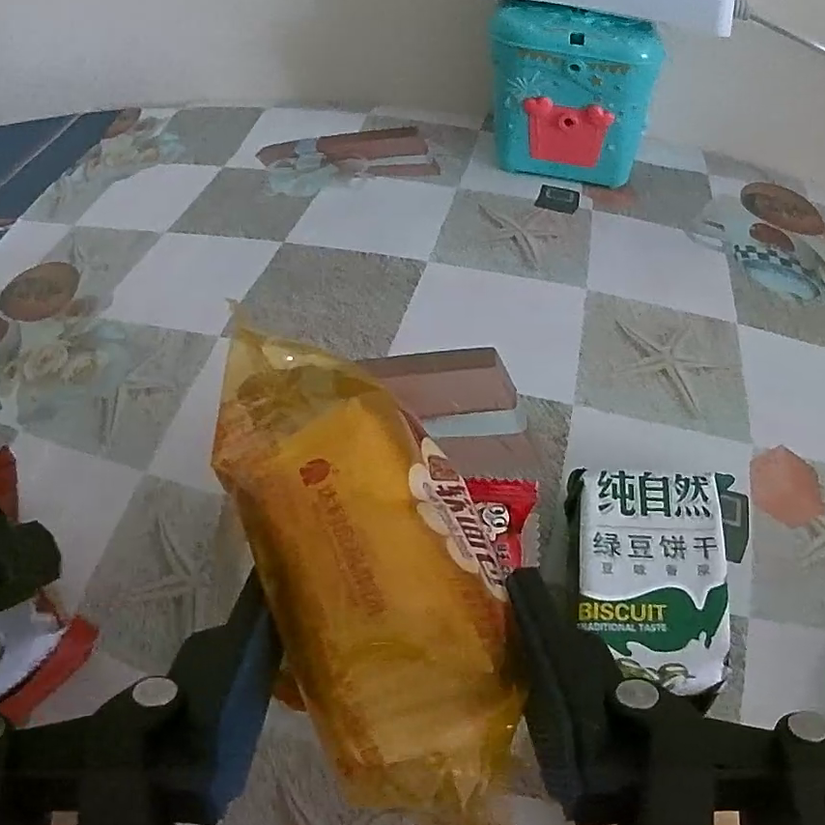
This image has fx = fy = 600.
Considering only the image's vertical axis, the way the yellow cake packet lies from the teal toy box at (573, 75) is down.
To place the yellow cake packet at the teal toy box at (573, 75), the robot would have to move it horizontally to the right in the image.
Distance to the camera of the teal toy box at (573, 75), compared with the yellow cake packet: farther.
